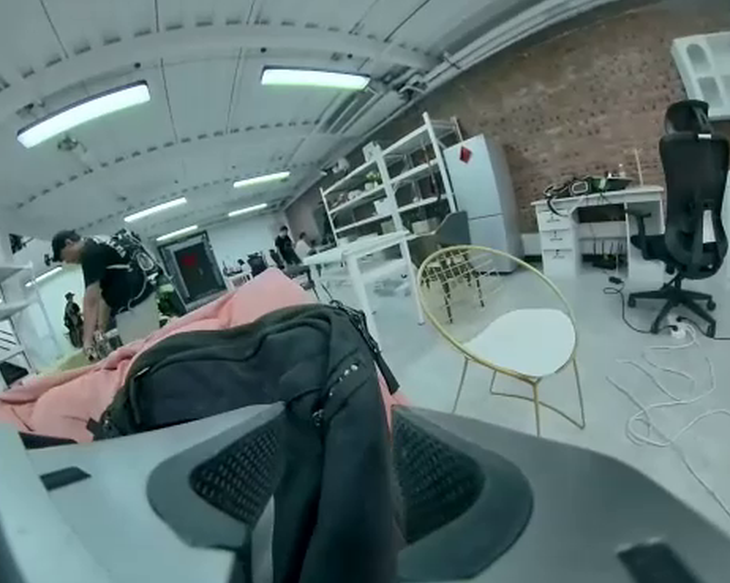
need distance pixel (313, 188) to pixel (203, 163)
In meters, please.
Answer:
~2.795 meters
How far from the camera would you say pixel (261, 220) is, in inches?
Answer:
Maybe 214.1 inches.
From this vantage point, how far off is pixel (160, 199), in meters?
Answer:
About 3.818 meters from the camera.
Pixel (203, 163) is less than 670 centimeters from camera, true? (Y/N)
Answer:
Y
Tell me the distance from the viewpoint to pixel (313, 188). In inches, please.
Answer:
About 223.0 inches from the camera.
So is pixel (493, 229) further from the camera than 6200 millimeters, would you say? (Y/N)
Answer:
N
